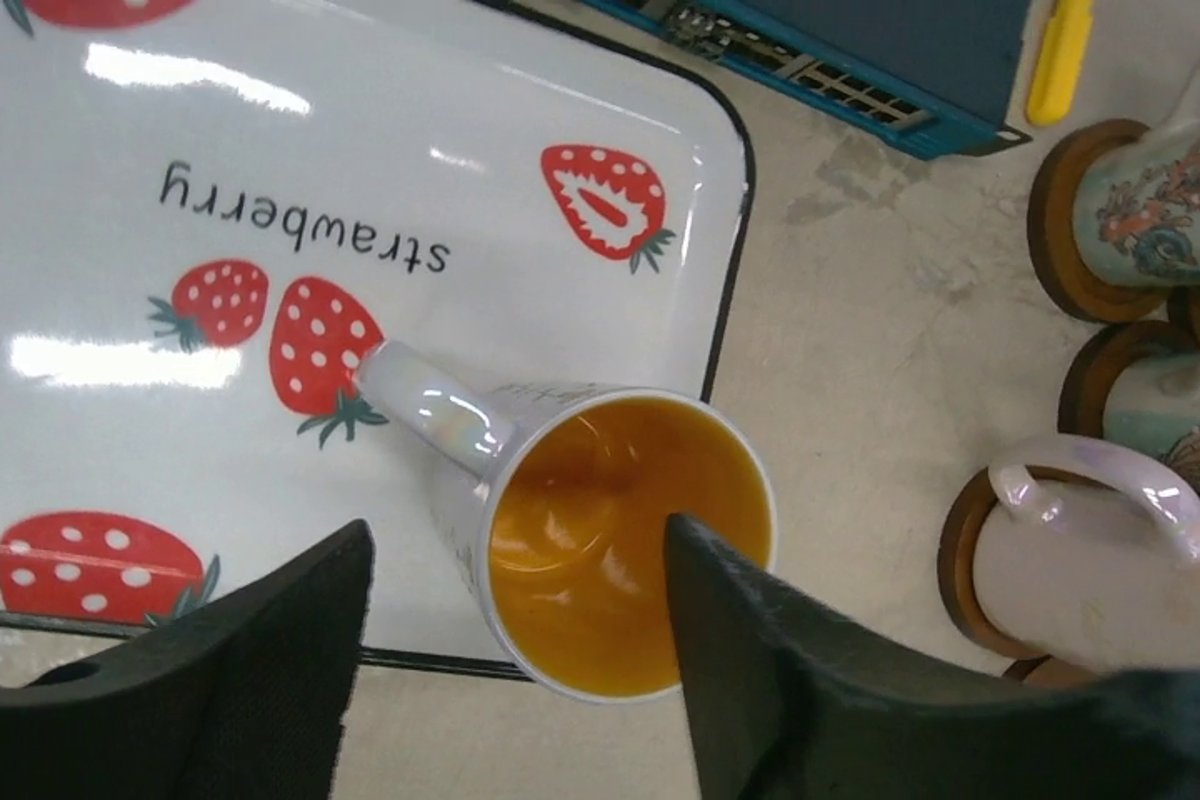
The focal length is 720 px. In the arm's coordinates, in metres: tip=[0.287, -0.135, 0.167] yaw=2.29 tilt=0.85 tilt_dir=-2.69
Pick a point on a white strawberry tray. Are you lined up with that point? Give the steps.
White strawberry tray: pixel (184, 192)
Going straight down, the gripper lands at: (490, 502)
Gap right in the picture ~ -0.092 m
Gap up in the picture ~ 0.101 m
Picture right, in the arm's axes = (cos(yaw), sin(yaw)) = (cos(2.29), sin(2.29)) = (-0.659, 0.752)
Picture up, in the arm's axes = (-sin(yaw), cos(yaw)) = (-0.752, -0.659)
Move = gap right * picture right + gap up * picture up = -0.092 * (-0.659, 0.752) + 0.101 * (-0.752, -0.659) = (-0.015, -0.136) m
Goal = tip + move = (0.287, -0.135) + (-0.015, -0.136) = (0.272, -0.271) m
Length of the move = sqrt((-0.015)**2 + (-0.136)**2) = 0.137 m
Lined up (within 0.02 m)? 0.137 >= 0.02, so no
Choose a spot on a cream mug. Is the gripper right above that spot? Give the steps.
Cream mug: pixel (572, 462)
Going straight down, the gripper lands at: (490, 502)
Gap right in the picture ~ 0.057 m
Gap up in the picture ~ -0.002 m
Picture right, in the arm's axes = (cos(yaw), sin(yaw)) = (cos(2.29), sin(2.29)) = (-0.659, 0.752)
Picture up, in the arm's axes = (-sin(yaw), cos(yaw)) = (-0.752, -0.659)
Move = gap right * picture right + gap up * picture up = 0.057 * (-0.659, 0.752) + (-0.002) * (-0.752, -0.659) = (-0.036, 0.044) m
Goal = tip + move = (0.287, -0.135) + (-0.036, 0.044) = (0.251, -0.091) m
Length of the move = sqrt((-0.036)**2 + 0.044**2) = 0.057 m
Lined up (within 0.02 m)? 0.057 >= 0.02, so no
